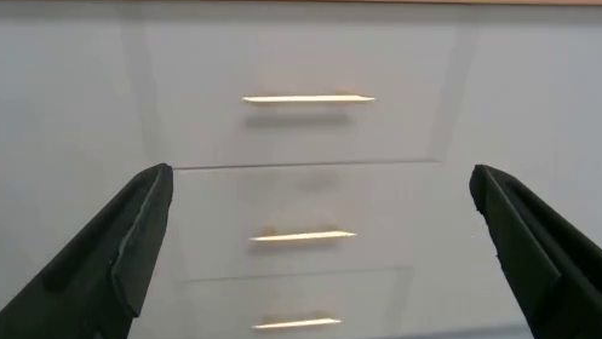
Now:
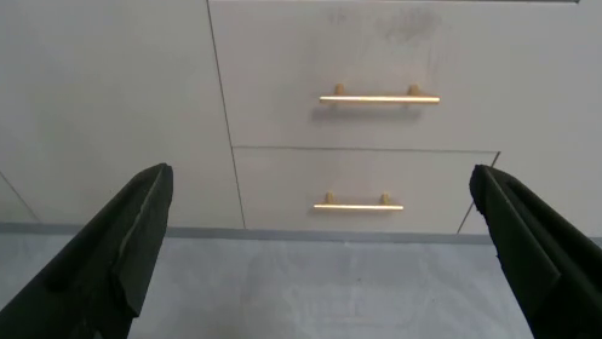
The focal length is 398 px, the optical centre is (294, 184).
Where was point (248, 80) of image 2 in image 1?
[195, 225]
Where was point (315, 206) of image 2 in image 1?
[257, 326]
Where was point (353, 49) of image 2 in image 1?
[279, 197]
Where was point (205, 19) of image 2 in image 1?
hidden
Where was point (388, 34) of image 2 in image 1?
[305, 186]
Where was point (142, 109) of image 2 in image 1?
hidden
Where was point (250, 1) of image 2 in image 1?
[194, 170]
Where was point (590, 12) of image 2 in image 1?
[449, 163]
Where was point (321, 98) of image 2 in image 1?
[257, 236]
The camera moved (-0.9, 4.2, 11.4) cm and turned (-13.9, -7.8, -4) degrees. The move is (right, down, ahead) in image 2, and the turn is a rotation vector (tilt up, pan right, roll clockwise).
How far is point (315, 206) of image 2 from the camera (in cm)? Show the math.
In image 1: (257, 326)
Lens distortion: small
Without the rotation = (257, 326) rotated by (13.9, 7.8, 4) degrees = (306, 223)
Disparity in y = 223 - 206 = 17 px
Pixels from centre = 223 - 184 = 39 px
Depth = (focal length · move down - pixels from centre · move ahead) / disparity = (398 · 4.2 - 39 · 11.4) / 17 = (1671.6 - 444.6) / 17 = 1227 / 17 = 72.2 cm
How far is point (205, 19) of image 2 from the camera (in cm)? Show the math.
In image 1: hidden, so can't triangulate
Depth by eye ≈ 47.0 cm
